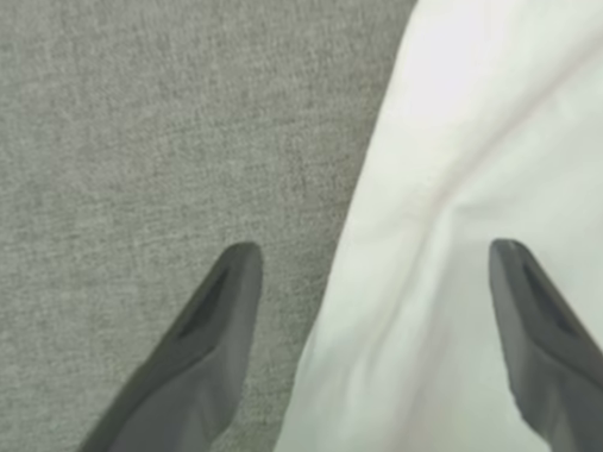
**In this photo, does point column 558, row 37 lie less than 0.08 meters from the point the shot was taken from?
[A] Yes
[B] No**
B

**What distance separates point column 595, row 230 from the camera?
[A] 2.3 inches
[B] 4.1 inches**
B

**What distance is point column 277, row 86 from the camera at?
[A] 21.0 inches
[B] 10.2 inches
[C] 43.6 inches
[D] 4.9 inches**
D

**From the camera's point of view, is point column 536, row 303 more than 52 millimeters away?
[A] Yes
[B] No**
A

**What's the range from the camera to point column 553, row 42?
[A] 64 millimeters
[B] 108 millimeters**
B

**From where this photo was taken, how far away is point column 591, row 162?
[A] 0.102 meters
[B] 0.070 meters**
A

